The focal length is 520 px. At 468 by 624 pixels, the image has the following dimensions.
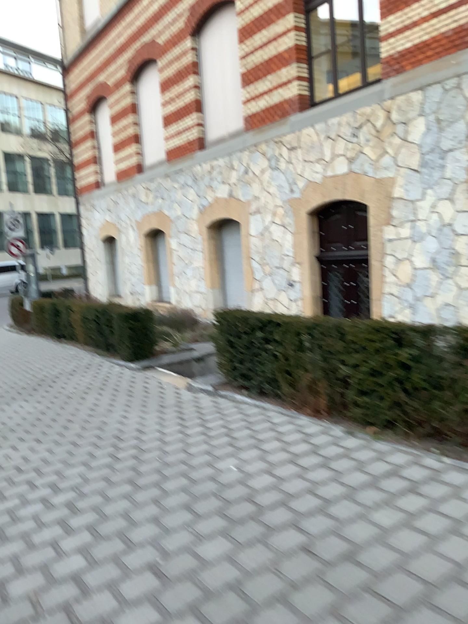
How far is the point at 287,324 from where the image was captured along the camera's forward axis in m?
4.63

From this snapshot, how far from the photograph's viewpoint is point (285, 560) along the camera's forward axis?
2.36 metres

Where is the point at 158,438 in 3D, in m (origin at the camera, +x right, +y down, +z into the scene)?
(-0.61, 1.09, 4.21)

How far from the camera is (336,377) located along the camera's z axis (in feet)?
13.7

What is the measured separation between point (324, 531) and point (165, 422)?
2336mm

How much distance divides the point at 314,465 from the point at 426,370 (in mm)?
1008

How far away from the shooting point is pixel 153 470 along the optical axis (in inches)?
140

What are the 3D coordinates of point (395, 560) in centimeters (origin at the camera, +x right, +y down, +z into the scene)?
(71, 112, 226)

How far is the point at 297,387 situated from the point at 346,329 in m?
0.81

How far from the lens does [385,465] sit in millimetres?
3203

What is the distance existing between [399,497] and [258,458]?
1.03m

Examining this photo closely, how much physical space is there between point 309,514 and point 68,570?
4.02 ft

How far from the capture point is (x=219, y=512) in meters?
2.87

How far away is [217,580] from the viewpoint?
229 cm

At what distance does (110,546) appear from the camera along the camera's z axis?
2641 mm

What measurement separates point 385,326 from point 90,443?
2626mm

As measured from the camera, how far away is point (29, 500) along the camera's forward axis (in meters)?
3.36

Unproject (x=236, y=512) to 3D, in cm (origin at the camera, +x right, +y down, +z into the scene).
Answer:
(2, 114, 285)
